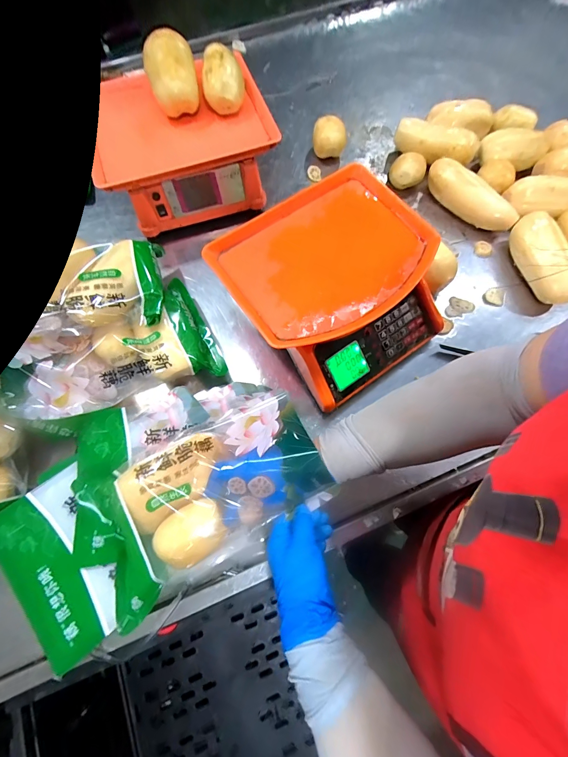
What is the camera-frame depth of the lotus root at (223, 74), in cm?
53.5
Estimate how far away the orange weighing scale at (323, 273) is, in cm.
48.8
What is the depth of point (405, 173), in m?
0.602
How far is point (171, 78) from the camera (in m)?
0.501
